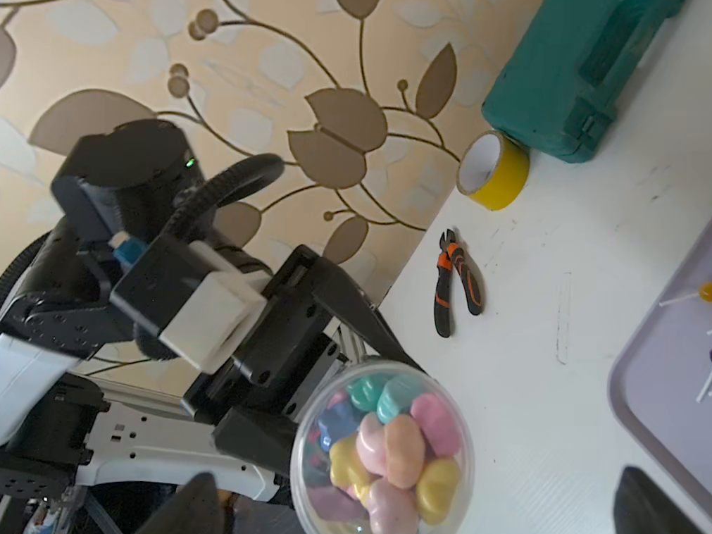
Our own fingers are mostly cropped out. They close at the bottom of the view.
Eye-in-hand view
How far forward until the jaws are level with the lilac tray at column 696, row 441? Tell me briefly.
The lilac tray: 7.0 in.
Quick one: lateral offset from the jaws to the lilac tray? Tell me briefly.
Around 8.1 in to the right.
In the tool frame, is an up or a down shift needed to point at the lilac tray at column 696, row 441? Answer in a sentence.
Shift down.
